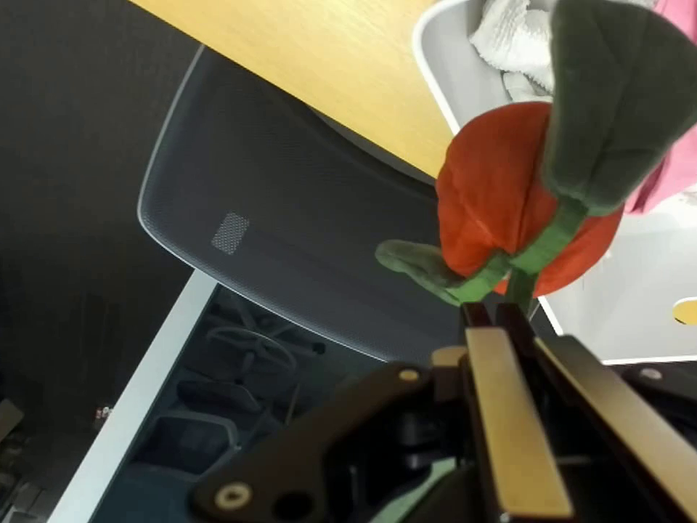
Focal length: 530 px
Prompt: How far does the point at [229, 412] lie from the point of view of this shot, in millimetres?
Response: Approximately 2655 millimetres.

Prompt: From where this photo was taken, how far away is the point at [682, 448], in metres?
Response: Approximately 0.084 metres.

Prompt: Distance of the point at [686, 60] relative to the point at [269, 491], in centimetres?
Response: Approximately 12.9 centimetres.

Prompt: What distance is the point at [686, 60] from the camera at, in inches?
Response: Approximately 4.7 inches.

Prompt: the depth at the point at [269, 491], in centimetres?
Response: Approximately 8.3 centimetres.

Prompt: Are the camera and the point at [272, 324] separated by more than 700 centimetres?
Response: No.

